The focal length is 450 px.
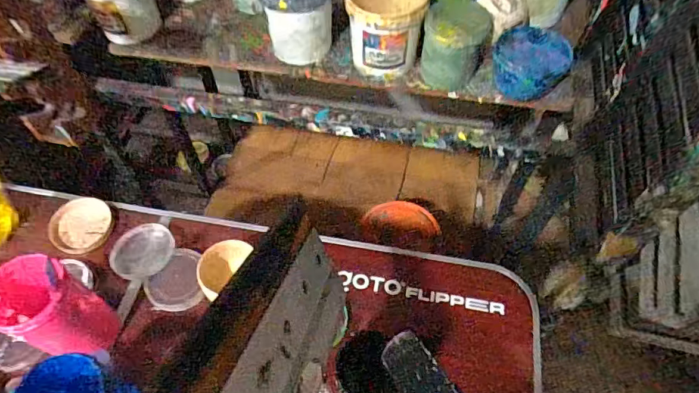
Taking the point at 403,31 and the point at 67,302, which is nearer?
the point at 67,302

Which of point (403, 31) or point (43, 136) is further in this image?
point (43, 136)

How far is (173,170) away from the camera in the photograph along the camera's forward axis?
119.0 centimetres

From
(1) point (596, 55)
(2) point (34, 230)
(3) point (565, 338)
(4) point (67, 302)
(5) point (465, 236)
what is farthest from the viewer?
(5) point (465, 236)

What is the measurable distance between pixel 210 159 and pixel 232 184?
11.0cm

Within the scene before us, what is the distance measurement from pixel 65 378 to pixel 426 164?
1175mm

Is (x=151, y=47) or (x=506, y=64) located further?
(x=151, y=47)

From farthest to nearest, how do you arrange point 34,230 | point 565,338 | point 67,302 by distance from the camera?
point 565,338 > point 34,230 > point 67,302

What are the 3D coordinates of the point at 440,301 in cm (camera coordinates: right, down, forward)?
(13.1, 15.5, 66.0)

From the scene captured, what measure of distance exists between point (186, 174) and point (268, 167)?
32.4cm

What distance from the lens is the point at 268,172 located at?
1.494m

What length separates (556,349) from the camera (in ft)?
3.750

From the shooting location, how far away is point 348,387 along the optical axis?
592 millimetres

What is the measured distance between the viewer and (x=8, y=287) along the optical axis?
510 mm

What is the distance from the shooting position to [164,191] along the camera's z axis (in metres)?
1.174

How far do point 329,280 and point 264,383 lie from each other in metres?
0.407

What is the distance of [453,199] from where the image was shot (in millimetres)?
1436

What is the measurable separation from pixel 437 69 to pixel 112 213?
22.28 inches

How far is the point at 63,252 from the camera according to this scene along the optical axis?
68.4 centimetres

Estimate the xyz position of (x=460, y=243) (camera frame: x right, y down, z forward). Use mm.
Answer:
(344, 152, 1431)

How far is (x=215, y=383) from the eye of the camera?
218 mm

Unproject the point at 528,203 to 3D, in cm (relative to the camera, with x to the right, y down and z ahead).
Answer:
(44.5, 2.3, 116.2)

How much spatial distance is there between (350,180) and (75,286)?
102.0 cm
